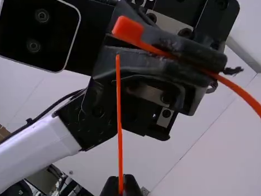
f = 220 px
the spot at pixel [57, 144]/the spot at pixel [13, 77] farther from lens: spot at pixel [13, 77]
the spot at pixel [94, 53] distance from viewpoint (inches): 6.0
depth of the spot at pixel [9, 145] (inches): 10.5
depth to the spot at pixel [13, 114] (inches): 31.7
the spot at pixel [2, 0] camera distance (inches): 4.5
